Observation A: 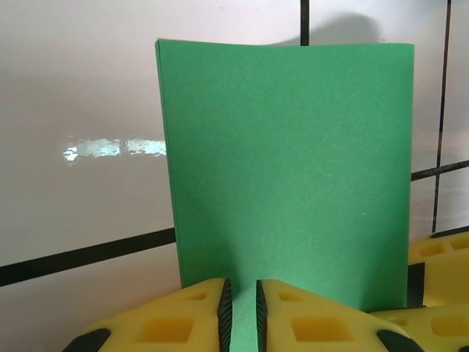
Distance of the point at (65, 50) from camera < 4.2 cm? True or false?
False

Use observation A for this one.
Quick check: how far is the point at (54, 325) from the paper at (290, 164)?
7.0 cm

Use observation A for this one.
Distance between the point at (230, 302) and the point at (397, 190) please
6.7 cm

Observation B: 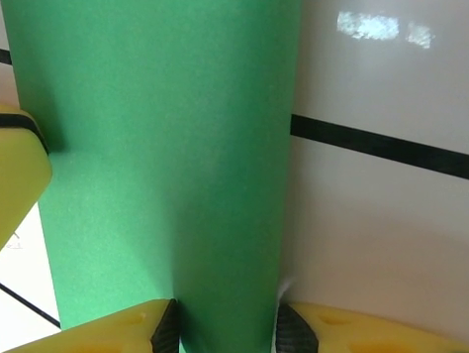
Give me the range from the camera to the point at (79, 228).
11.2 cm

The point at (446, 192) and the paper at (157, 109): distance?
5.6 cm

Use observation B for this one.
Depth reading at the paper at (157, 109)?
8.0 cm

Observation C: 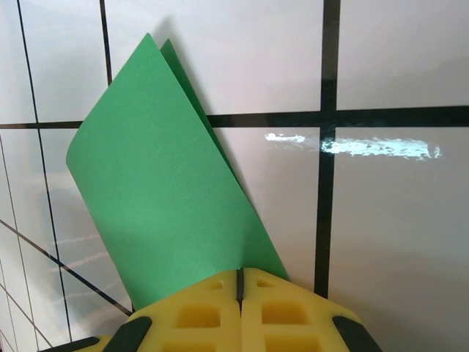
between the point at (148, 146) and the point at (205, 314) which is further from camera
The point at (148, 146)

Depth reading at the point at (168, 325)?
6.1 cm

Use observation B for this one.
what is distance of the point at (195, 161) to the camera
7.9 cm

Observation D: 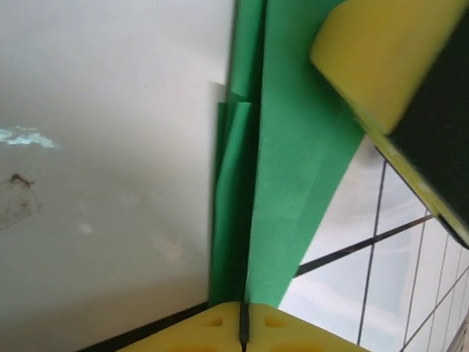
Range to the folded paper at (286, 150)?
10.1 cm

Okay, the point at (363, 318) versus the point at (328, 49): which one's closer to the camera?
The point at (328, 49)

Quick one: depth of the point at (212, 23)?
8.2 cm

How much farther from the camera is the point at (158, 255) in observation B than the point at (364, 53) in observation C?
3.3 cm

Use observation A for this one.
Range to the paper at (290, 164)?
9.8 cm

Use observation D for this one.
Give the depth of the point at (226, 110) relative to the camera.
8.8 cm

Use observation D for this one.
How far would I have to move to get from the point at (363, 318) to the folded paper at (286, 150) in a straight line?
13.0 cm

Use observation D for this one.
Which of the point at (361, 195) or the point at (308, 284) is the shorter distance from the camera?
The point at (308, 284)

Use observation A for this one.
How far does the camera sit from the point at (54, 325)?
6.9 cm

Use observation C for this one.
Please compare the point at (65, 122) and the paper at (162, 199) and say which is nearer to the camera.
The paper at (162, 199)

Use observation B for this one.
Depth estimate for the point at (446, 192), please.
6.5 cm

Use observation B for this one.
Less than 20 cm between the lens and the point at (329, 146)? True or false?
True

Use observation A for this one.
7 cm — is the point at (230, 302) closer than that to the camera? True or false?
False

